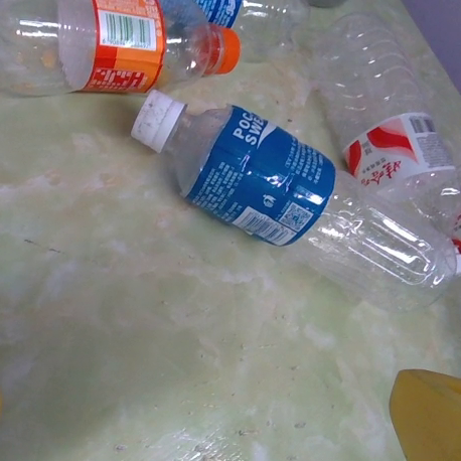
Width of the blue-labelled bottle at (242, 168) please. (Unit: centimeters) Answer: 5.8
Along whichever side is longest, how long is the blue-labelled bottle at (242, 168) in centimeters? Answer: 20.4
